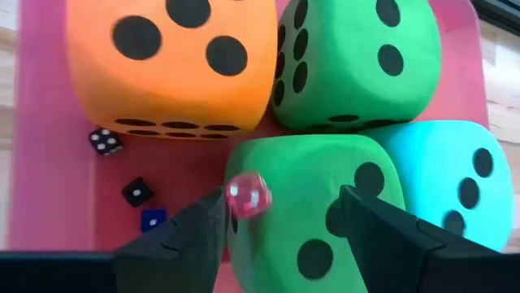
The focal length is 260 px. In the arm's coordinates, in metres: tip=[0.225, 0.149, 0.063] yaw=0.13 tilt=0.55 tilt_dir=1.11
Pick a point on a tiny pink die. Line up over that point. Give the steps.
Tiny pink die: pixel (245, 195)
Where the gripper would land: (286, 194)
Offset right in the picture ≈ -0.018 m
Offset up in the picture ≈ 0.000 m
Picture right, in the arm's axes = (cos(yaw), sin(yaw)) = (cos(0.13), sin(0.13)) = (0.992, 0.130)
Picture up, in the arm's axes = (-sin(yaw), cos(yaw)) = (-0.130, 0.992)
Move = offset right × picture right + offset up × picture up = -0.018 × (0.992, 0.130) + 0.000 × (-0.130, 0.992) = (-0.018, -0.002) m
Goal = tip + move = (0.225, 0.149) + (-0.018, -0.002) = (0.207, 0.147) m
Length of the move = √((-0.018)² + (-0.002)²) = 0.018 m
Lined up before the move (within 0.02 m)? 0.018 < 0.02, so yes
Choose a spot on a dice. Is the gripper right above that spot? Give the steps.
Dice: pixel (325, 204)
Where the gripper would land: (286, 194)
Offset right in the picture ≈ 0.016 m
Offset up in the picture ≈ -0.005 m
Picture right, in the arm's axes = (cos(yaw), sin(yaw)) = (cos(0.13), sin(0.13)) = (0.992, 0.130)
Picture up, in the arm's axes = (-sin(yaw), cos(yaw)) = (-0.130, 0.992)
Move = offset right × picture right + offset up × picture up = 0.016 × (0.992, 0.130) + (-0.005) × (-0.130, 0.992) = (0.017, -0.003) m
Goal = tip + move = (0.225, 0.149) + (0.017, -0.003) = (0.242, 0.146) m
Length of the move = √(0.017² + (-0.003)²) = 0.017 m
Lined up (within 0.02 m)? 0.017 < 0.02, so yes
